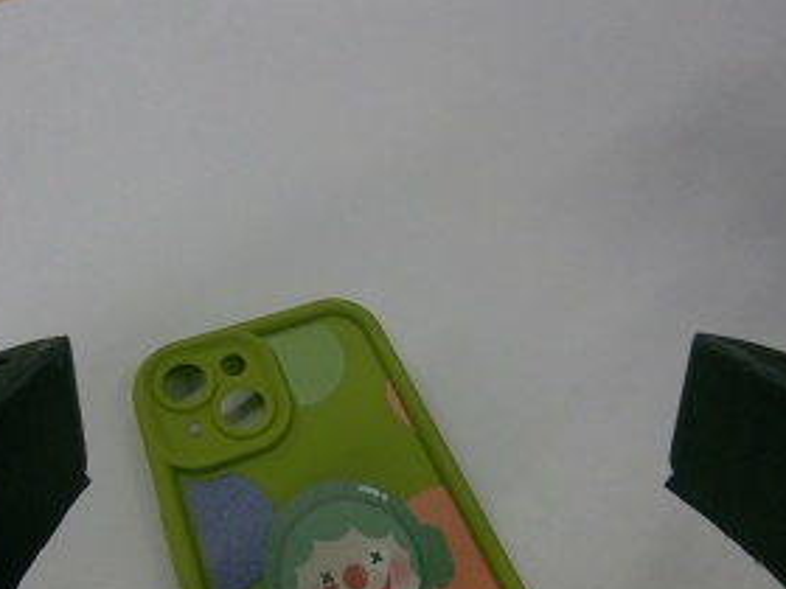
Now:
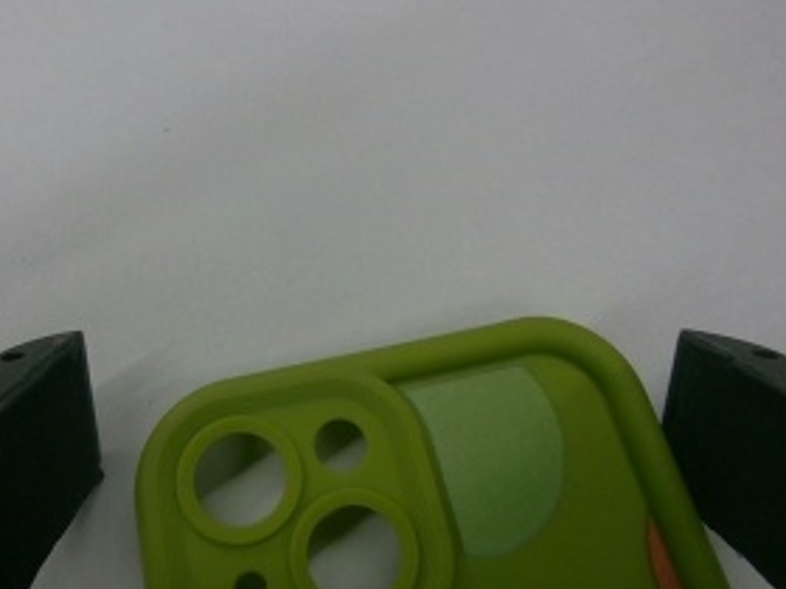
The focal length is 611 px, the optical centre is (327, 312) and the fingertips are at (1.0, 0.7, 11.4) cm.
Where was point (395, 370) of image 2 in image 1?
[260, 329]
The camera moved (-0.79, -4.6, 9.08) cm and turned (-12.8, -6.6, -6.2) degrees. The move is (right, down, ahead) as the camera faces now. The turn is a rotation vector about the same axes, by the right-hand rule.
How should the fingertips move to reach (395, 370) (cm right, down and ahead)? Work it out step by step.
Same point in image 1: (260, 329)
Lens distortion: small
Without the rotation = (260, 329) rotated by (12.8, 6.6, 6.2) degrees = (336, 188)
Parallax in y = 188 − 370 = -182 px
Pixels from centre = 188 − 312 = -124 px
Depth = (focal length × move down − pixels from centre × move ahead) / parallax = (611 × (-4.6) − (-124) × 9.08) / (-182) = (-2810.6 − (-1125.92)) / (-182) = -1684.68 / (-182) = 9.3 cm
Right of the camera = (x − centre x) × depth / focal length = (395 − 327) × 9.3 / 611 = 1.0 cm
Down from the camera = (y − centre y) × depth / focal length = (370 − 312) × 9.3 / 611 = 0.9 cm
Offset = (right, down, depth) − fingertips = (1.0, 0.9, 9.3) − (1.0, 0.7, 11.4) = (0.0, 0.2, -2.1) cm
Between the fingers? yes
